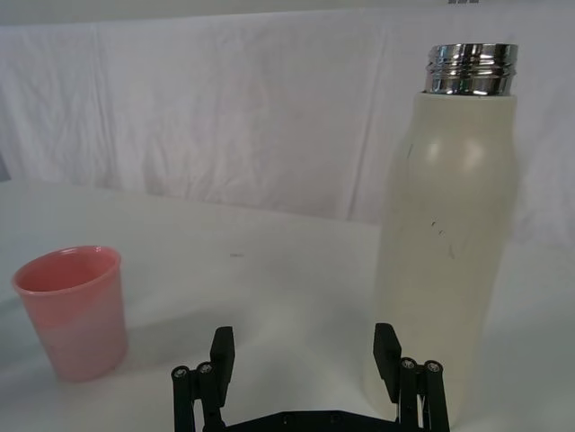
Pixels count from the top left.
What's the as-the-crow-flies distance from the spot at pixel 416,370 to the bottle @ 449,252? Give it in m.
About 0.062 m.
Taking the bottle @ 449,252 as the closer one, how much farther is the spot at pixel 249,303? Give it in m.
About 0.177 m.
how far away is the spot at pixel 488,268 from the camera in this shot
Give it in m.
About 0.184 m.
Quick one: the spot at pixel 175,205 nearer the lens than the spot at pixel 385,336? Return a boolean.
False
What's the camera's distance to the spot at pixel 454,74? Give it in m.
About 0.163 m.
